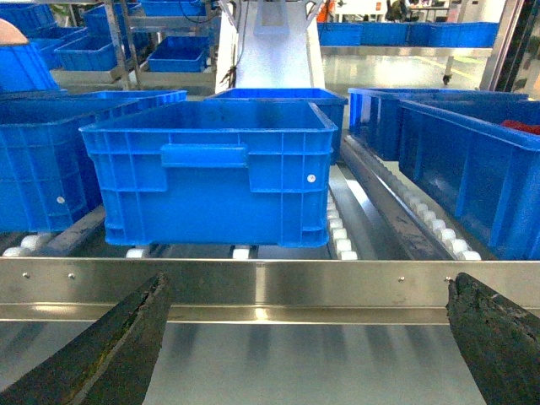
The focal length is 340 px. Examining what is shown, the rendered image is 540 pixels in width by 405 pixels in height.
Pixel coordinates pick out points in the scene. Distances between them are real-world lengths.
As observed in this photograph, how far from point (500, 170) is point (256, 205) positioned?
12.61 inches

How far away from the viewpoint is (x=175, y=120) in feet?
2.455

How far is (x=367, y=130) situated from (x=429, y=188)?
16.28 inches

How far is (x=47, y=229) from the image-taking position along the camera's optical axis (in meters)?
0.512

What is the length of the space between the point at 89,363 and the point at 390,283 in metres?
0.409

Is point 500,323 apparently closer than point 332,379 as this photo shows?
Yes

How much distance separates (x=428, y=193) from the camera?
2.247ft

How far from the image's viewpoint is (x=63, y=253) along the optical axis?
430 millimetres

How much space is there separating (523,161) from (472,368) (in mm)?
409

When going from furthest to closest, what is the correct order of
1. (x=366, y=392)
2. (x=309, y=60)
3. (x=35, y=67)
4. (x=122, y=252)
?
1. (x=309, y=60)
2. (x=35, y=67)
3. (x=366, y=392)
4. (x=122, y=252)

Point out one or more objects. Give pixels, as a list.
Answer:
- steel rail (270, 291)

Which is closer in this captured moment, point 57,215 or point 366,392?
point 57,215

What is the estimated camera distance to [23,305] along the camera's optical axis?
45.3cm

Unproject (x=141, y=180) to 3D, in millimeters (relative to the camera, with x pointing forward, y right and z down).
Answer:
(436, -173, -38)

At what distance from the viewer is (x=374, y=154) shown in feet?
3.159

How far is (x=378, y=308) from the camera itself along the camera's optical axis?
0.452m

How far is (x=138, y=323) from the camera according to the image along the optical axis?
80 millimetres

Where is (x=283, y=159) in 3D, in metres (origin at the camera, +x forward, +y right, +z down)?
(0.419, 0.011, -0.063)
